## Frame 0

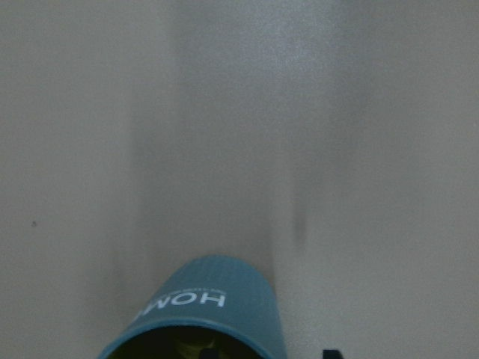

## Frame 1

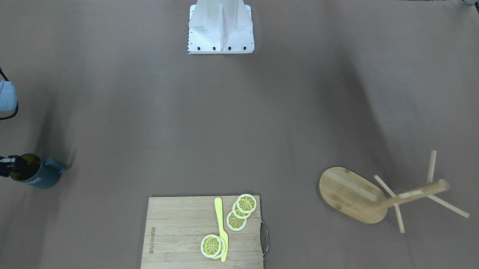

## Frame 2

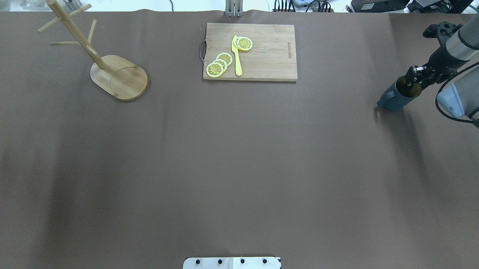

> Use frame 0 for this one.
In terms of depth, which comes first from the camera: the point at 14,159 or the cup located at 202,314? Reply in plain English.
the cup located at 202,314
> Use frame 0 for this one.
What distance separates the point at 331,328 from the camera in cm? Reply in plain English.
I'd estimate 22.3 centimetres.
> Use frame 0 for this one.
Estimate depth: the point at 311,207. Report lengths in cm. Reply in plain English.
The point at 311,207 sits about 22.0 centimetres away.
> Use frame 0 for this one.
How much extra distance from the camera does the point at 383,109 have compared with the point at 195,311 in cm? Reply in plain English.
Around 6.9 centimetres deeper.
